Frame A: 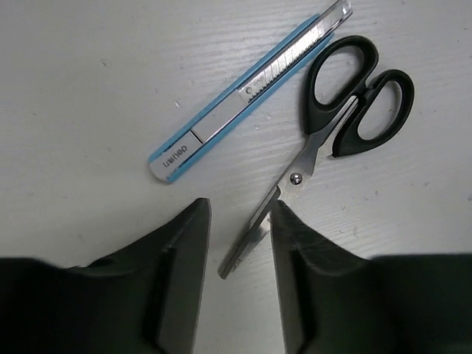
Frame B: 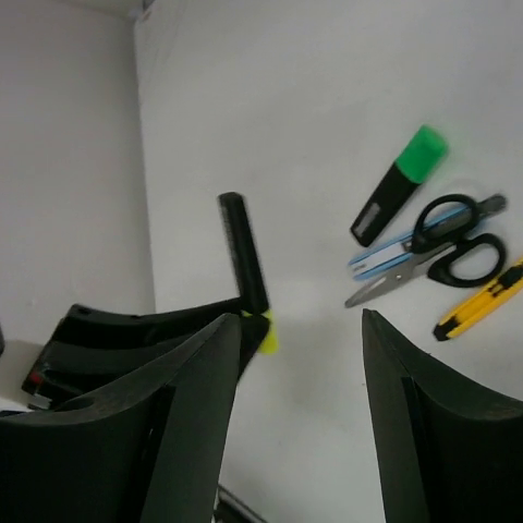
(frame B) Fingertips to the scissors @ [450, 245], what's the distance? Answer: ~0.175 m
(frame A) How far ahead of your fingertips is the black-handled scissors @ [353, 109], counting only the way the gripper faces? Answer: ~0.058 m
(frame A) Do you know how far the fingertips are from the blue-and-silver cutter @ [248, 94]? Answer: ~0.062 m
